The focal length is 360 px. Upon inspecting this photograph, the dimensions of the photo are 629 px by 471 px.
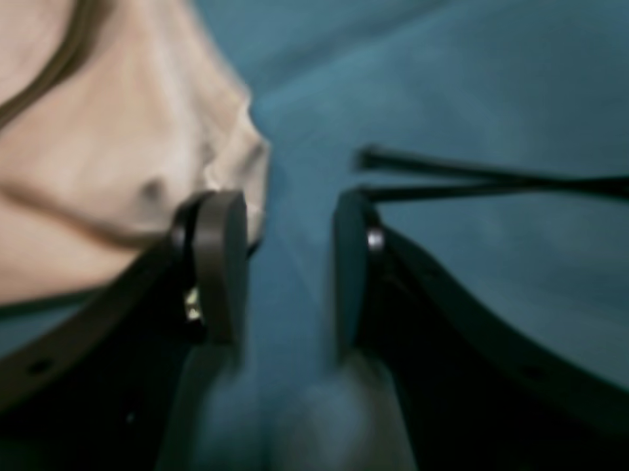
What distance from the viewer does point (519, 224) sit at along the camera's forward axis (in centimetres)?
11.3

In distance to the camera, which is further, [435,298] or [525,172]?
[525,172]

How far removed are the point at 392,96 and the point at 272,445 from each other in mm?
130

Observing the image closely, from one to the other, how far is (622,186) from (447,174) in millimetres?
46

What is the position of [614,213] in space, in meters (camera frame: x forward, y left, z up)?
(0.107, -0.084, 0.006)

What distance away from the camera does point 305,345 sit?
12.7 centimetres

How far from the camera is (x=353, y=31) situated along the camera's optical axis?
12.0 centimetres

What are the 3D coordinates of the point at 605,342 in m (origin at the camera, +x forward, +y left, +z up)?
(0.108, -0.082, -0.031)

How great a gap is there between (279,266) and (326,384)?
0.044 meters

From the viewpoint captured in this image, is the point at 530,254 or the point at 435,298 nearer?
the point at 435,298

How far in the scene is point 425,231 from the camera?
11.8 centimetres

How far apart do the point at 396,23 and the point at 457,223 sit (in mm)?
68

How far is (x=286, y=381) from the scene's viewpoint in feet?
0.422

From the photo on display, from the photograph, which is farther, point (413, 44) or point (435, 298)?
point (413, 44)

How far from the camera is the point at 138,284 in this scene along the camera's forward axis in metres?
0.074

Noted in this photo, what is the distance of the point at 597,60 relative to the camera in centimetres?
10.7

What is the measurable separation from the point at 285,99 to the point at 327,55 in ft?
0.066

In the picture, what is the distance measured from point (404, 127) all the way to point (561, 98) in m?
0.044

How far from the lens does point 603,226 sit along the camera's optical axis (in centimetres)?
10.8

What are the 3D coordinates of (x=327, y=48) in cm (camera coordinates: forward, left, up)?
(12.3, -0.4, 6.4)

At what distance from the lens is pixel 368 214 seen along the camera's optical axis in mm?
89
